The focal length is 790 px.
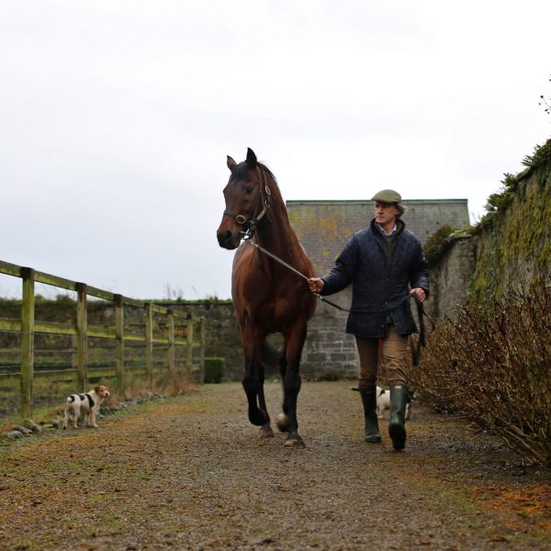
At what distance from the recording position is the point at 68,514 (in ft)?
13.0

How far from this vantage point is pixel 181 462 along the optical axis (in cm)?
569

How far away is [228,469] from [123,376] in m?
7.60

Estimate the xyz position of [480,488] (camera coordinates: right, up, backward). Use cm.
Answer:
(114, -118, -439)

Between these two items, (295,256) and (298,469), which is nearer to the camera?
(298,469)

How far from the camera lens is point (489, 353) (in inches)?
194

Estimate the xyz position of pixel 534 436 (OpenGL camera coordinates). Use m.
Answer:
(1.45, -0.90, -4.45)

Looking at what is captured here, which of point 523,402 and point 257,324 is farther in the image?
point 257,324

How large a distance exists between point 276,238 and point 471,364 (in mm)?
2199

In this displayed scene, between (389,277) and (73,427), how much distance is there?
4132 mm

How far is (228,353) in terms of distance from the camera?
2431 cm

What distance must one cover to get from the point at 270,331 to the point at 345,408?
438 cm

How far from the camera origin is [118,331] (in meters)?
12.5

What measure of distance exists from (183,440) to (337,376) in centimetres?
1535

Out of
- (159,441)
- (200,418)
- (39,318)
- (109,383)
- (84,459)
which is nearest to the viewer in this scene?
(84,459)

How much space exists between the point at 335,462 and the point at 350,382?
15.2m

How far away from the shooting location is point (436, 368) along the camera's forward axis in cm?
814

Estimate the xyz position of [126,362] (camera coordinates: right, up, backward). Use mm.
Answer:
(-2690, -1564, -14312)

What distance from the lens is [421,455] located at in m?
5.82

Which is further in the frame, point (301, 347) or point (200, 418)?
point (200, 418)

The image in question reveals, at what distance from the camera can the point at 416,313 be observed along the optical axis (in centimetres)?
1734

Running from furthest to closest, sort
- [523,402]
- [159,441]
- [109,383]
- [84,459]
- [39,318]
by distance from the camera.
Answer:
[39,318]
[109,383]
[159,441]
[84,459]
[523,402]

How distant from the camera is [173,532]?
353cm
